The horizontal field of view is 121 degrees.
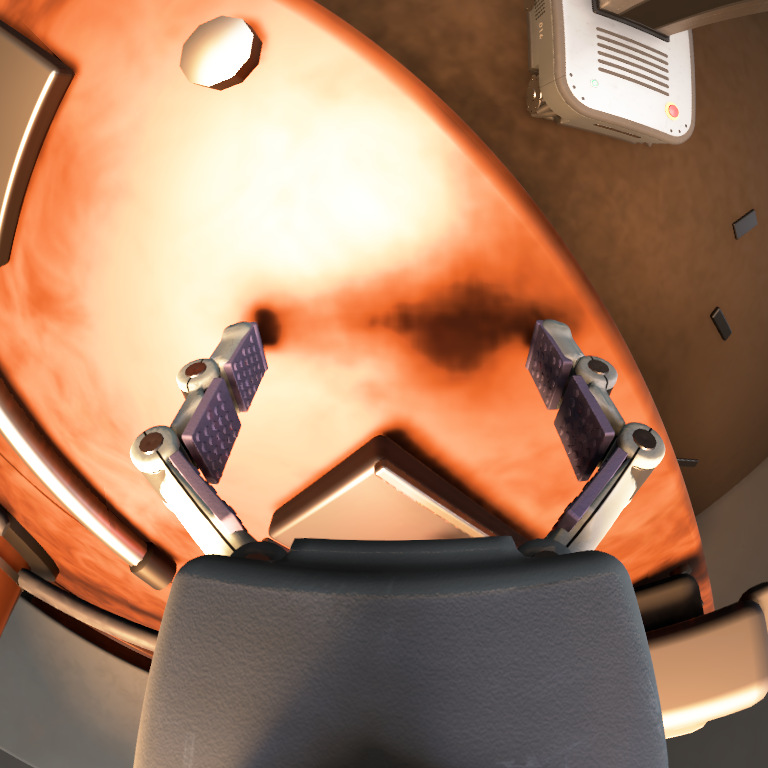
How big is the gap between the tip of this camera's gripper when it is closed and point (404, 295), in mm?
19

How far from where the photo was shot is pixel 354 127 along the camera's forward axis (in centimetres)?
10.7

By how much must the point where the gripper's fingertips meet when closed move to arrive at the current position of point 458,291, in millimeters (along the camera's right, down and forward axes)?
(25, -20, 1)

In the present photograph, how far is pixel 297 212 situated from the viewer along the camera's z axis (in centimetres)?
12.4

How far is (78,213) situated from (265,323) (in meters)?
0.115

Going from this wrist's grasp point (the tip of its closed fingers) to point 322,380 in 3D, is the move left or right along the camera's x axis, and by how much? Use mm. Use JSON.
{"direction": "left", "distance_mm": 33}

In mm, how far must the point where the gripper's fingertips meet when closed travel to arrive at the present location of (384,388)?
33

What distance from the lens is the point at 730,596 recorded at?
1.206m

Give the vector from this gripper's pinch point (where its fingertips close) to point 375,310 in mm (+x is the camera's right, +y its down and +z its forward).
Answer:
(-8, -13, 7)

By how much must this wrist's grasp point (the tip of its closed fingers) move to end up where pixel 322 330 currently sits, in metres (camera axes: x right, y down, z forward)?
(-0.031, -0.006, 0.012)

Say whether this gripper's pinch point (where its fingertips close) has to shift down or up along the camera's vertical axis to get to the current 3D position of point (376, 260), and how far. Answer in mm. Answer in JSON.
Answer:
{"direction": "up", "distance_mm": 31}

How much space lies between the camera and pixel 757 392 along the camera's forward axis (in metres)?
1.192

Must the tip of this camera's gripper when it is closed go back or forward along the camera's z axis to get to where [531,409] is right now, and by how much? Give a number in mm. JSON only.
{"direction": "forward", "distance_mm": 31}

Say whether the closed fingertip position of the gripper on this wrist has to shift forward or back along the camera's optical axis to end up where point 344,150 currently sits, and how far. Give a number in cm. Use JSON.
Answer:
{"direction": "back", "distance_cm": 2.7}

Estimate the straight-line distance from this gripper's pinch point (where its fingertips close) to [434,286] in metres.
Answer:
0.026

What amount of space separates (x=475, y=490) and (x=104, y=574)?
49.1 cm

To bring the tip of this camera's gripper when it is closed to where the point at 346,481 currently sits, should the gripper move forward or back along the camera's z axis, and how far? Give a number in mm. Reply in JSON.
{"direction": "forward", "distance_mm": 30}

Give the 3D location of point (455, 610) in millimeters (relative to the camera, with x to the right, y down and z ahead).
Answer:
(10, 30, 42)

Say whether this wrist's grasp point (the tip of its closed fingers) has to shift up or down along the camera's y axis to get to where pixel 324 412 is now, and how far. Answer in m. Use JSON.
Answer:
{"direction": "down", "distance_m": 0.030}

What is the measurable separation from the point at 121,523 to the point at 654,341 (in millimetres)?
1525
